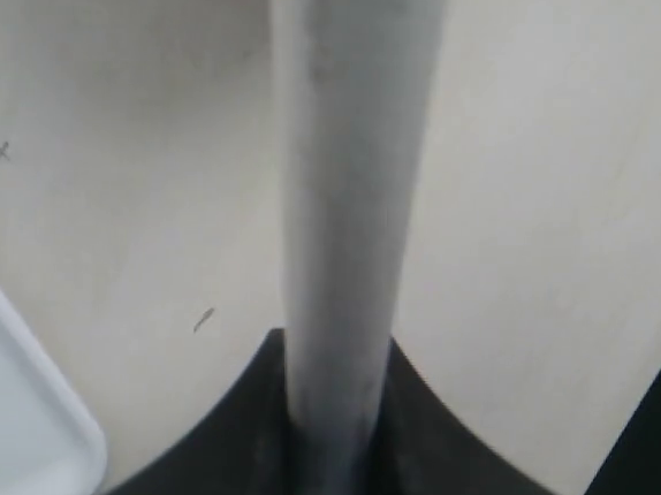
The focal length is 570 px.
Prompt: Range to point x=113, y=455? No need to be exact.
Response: 27cm

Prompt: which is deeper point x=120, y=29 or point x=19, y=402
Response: point x=19, y=402

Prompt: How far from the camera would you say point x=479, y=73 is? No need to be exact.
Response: 23cm

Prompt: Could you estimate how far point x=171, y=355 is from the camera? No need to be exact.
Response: 26cm

